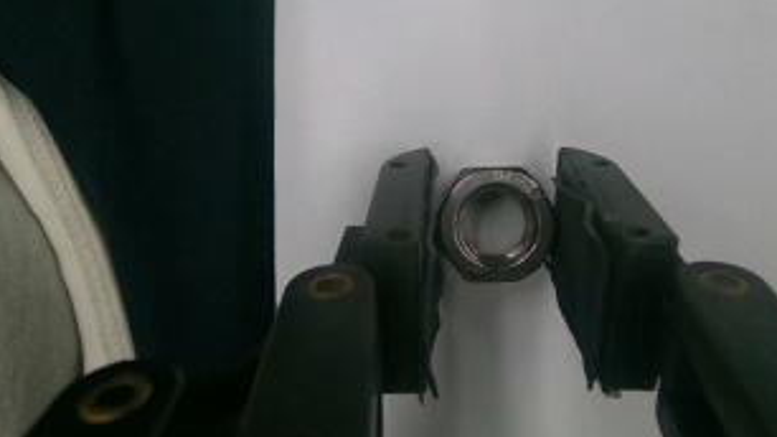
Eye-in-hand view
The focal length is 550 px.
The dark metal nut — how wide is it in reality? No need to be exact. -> 2 centimeters.
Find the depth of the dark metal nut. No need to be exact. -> 9 centimeters.
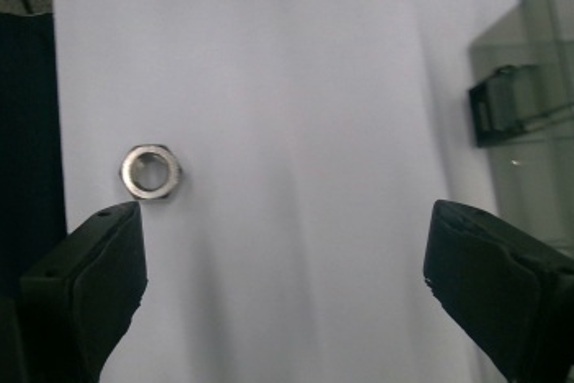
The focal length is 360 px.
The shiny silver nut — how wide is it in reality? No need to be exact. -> 2 centimeters.
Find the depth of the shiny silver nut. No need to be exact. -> 14 centimeters.
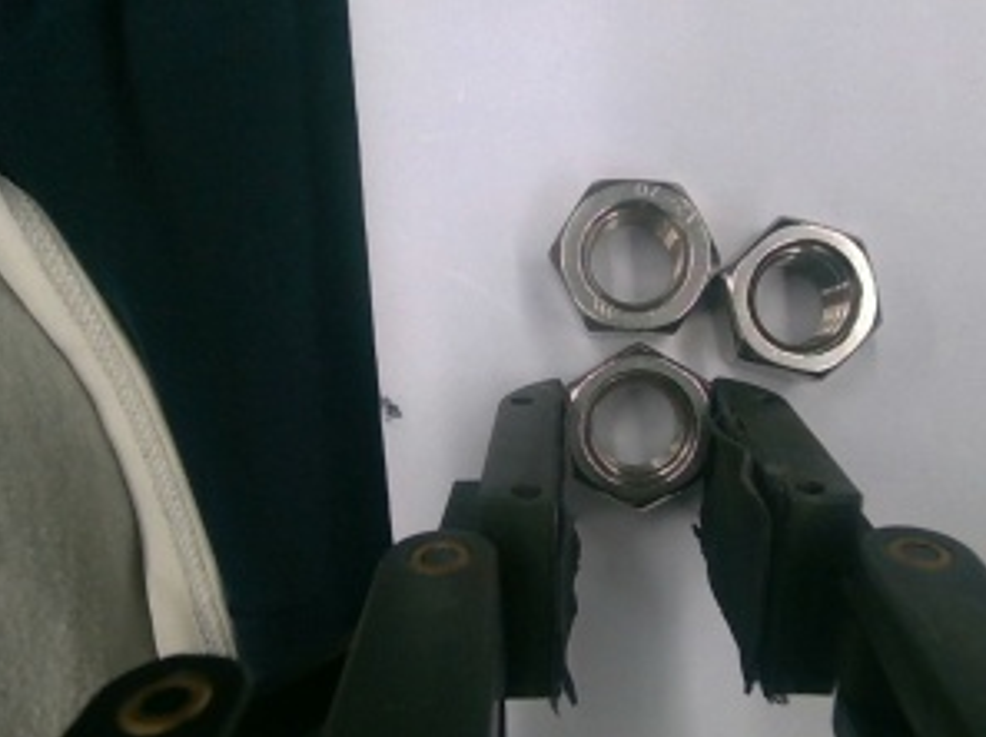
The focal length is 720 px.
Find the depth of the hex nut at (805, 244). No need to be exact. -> 10 centimeters.
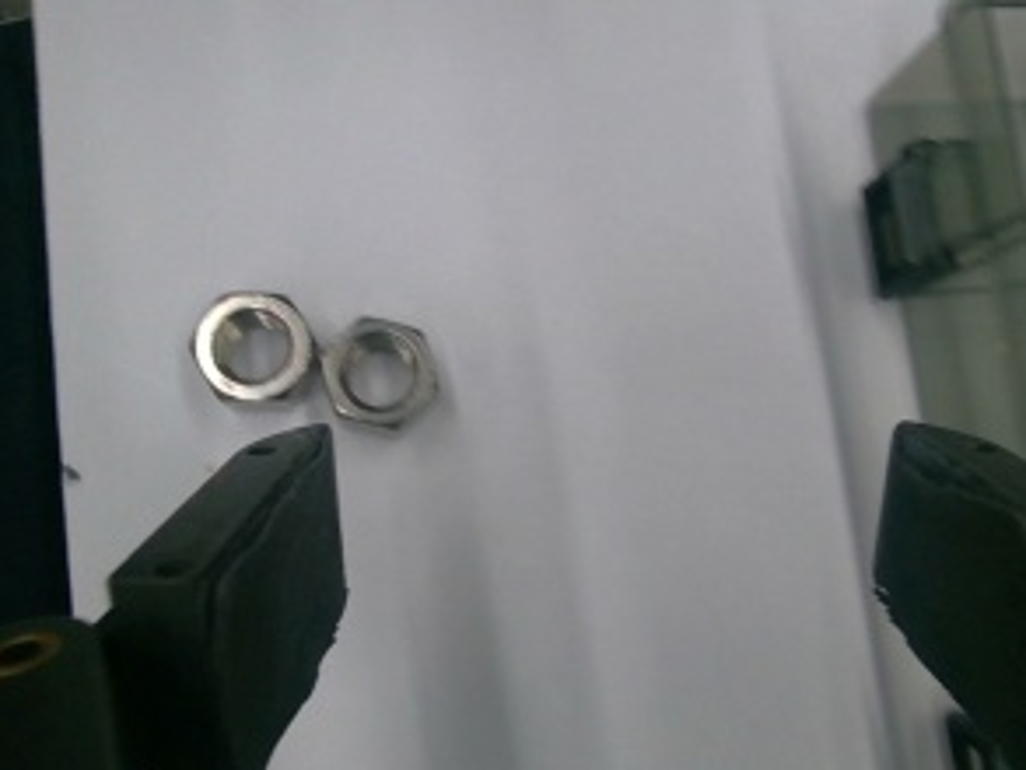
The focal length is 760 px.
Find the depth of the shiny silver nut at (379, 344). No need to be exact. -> 15 centimeters.
